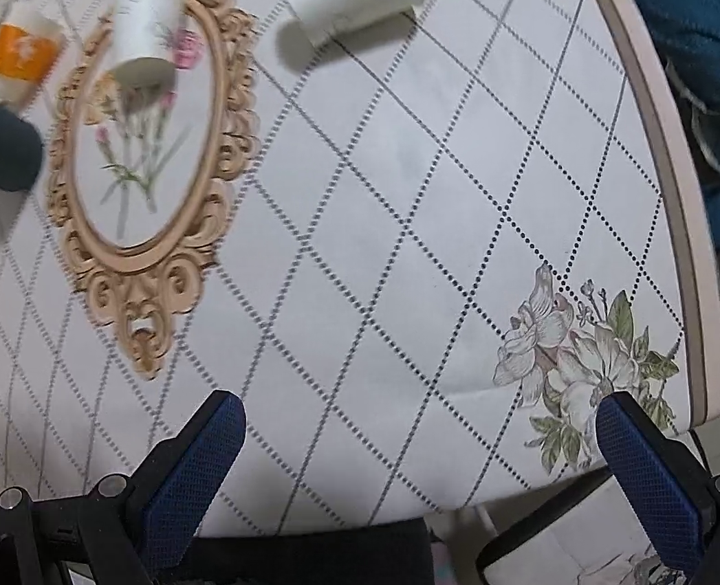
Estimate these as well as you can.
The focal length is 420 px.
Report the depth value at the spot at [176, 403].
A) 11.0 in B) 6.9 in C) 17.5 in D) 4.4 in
A)
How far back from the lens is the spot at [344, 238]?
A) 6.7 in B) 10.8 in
B)
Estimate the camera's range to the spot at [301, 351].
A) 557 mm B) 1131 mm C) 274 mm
C)
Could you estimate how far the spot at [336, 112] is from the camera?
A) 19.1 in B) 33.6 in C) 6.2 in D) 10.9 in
D)
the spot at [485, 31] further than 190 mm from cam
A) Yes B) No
A)
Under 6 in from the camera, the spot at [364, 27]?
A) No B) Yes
A)
